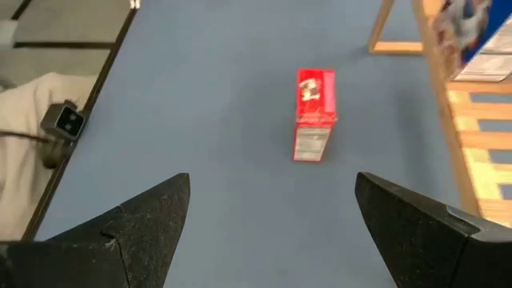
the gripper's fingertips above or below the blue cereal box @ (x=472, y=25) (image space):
Below.
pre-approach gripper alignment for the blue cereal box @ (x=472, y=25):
Right by 15.6 cm and up by 7.0 cm.
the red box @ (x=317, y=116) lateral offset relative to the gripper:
Right by 5.6 cm.
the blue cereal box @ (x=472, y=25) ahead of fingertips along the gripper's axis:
11.8 cm.
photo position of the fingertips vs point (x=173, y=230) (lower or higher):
Higher.
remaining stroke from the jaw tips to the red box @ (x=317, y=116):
16.8 cm.
